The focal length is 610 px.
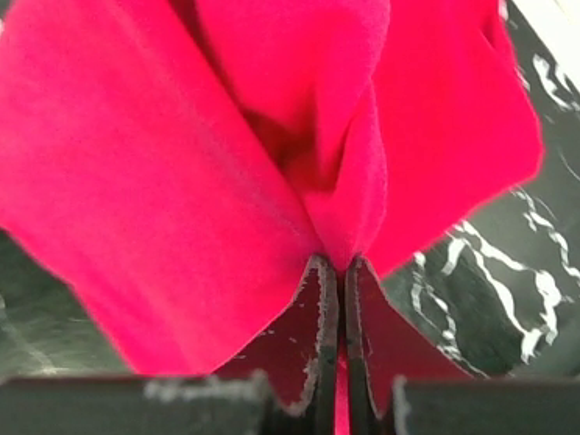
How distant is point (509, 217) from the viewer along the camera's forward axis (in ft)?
1.18

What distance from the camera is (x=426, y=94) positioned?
1.067 feet

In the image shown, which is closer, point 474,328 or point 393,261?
point 393,261

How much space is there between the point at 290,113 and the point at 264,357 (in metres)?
0.07

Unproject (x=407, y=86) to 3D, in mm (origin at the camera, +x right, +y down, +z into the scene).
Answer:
(64, -71, 325)

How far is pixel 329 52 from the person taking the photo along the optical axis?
0.14 m

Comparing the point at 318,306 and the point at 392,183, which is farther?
the point at 392,183

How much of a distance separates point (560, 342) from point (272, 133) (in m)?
0.30

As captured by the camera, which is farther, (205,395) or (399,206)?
(399,206)

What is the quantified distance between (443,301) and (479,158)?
0.09 meters

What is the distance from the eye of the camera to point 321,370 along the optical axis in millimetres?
83

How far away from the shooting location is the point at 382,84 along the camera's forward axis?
0.32 m

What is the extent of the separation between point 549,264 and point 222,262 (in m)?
0.27

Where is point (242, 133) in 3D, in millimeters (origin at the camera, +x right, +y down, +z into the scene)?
(-11, -20, 146)

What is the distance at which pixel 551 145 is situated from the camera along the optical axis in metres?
0.36

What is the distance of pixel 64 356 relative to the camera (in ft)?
1.13

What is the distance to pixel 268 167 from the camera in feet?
0.47

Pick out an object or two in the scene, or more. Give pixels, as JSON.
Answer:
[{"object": "crimson-pink t-shirt", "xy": [158, 172]}]
